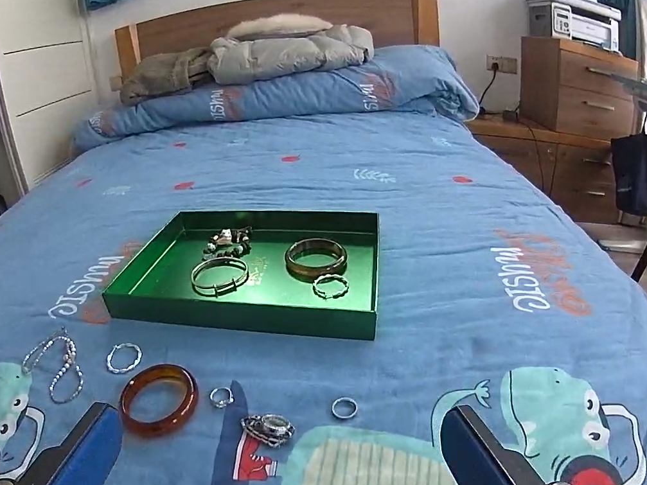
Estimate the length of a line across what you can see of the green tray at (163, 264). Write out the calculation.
Actual span ≈ 31.1 cm
Opposite edges: (123, 268), (377, 276)
Span in pixels = √((377 − 123)² + (276 − 268)²) = 254 px
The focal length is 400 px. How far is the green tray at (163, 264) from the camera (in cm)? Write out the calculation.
Distance = focal length × actual span / span in pixels = 400 × 31.1 / 254 = 49.0 cm
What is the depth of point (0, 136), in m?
1.280
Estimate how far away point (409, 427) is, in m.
0.285
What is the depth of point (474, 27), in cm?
142.2
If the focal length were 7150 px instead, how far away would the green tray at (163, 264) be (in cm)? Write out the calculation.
Distance = focal length × actual span / span in pixels = 7150 × 31.1 / 254 = 875.5 cm
